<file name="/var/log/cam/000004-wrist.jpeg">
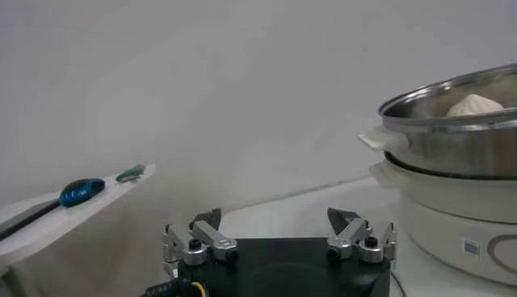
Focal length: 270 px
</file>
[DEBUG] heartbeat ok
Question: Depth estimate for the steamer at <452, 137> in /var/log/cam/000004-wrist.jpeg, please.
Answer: about 28.7 centimeters

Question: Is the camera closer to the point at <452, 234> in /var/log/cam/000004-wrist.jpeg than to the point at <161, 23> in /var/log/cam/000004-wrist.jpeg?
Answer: yep

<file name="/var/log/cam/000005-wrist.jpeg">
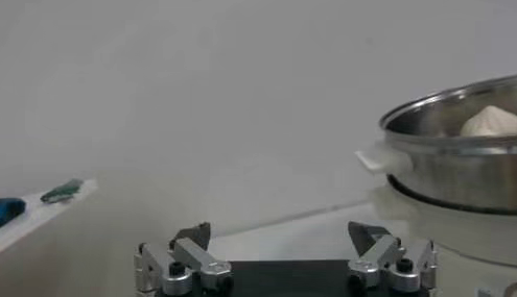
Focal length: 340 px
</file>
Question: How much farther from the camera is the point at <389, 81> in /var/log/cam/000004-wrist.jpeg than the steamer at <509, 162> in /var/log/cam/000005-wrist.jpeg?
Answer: 37.4 centimeters

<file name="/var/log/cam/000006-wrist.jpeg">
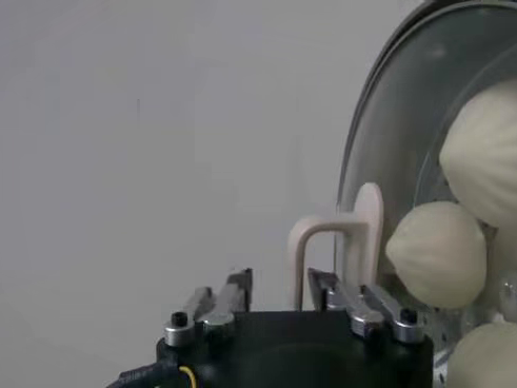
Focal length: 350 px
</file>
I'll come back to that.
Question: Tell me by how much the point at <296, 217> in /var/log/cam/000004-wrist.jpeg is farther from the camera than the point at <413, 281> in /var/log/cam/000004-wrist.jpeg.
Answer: about 25.9 centimeters

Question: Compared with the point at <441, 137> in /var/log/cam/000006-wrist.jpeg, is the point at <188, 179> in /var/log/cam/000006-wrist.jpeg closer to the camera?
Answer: nope

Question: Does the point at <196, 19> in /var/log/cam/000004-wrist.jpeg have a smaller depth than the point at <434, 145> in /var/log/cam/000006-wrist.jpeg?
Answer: nope

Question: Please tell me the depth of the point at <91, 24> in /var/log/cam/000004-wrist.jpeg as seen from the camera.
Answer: about 64.2 centimeters

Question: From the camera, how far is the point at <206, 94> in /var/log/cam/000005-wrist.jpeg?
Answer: about 68.4 centimeters

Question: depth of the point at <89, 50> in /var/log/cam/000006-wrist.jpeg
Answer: about 47.2 centimeters

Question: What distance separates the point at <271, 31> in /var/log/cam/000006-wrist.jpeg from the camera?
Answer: about 46.7 centimeters

